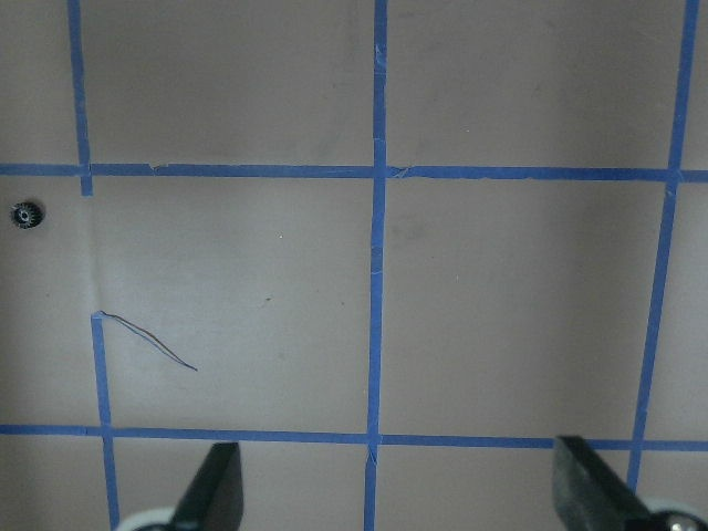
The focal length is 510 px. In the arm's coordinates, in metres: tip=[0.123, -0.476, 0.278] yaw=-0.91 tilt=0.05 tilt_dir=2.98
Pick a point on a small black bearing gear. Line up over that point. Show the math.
Small black bearing gear: pixel (25, 215)
Where the gripper would land: (384, 290)
Error right in the picture ~ -0.302 m
Error up in the picture ~ 0.069 m
Picture right, in the arm's axes = (cos(yaw), sin(yaw)) = (cos(-0.91), sin(-0.91)) = (0.614, -0.790)
Picture up, in the arm's axes = (-sin(yaw), cos(yaw)) = (0.790, 0.614)
Move = error right * picture right + error up * picture up = -0.302 * (0.614, -0.790) + 0.069 * (0.790, 0.614) = (-0.131, 0.281) m
New position = tip + move = (0.123, -0.476) + (-0.131, 0.281) = (-0.008, -0.195) m
Length of the move = sqrt((-0.131)**2 + 0.281**2) = 0.310 m
Lined up already (within 0.02 m)? 0.310 >= 0.02, so no
